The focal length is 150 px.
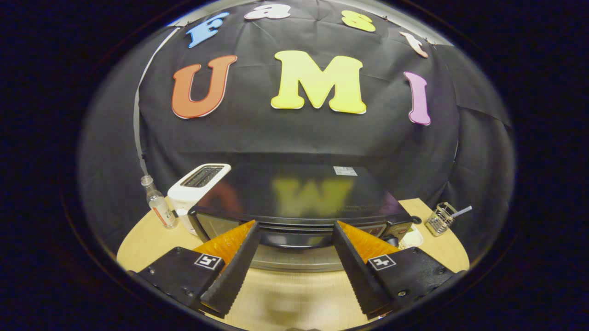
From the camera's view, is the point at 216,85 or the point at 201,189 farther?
the point at 216,85

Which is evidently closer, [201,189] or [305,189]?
[305,189]

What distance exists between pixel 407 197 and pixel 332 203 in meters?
0.690

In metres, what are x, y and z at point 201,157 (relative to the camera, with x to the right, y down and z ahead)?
(-0.380, -0.043, 0.487)

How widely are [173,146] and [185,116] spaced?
0.155 meters

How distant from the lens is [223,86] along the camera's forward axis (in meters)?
0.418

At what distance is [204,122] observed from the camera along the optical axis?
0.452 m

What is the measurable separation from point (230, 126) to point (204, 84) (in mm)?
258

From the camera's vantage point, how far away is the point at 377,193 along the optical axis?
22.3 cm

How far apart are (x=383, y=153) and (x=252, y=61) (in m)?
0.670

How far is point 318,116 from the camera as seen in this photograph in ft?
1.597

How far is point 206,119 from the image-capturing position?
45.0 centimetres

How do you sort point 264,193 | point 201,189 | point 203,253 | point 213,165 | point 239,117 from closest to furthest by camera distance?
point 203,253 < point 264,193 < point 201,189 < point 213,165 < point 239,117

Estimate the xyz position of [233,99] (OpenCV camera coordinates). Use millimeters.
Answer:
(-237, -280, 444)

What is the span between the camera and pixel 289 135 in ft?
1.644

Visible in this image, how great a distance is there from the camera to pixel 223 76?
0.403 m

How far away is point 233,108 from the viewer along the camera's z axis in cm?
45.4

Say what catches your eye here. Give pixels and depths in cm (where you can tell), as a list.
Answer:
- silver-grey band (294,263)
- small clear bottle (157,205)
- small wire rack (440,218)
- white two-slot pop-up toaster (196,188): 26.8 cm
- pale wooden bench (285,298)
- black glossy toaster oven (299,192): 22.5 cm
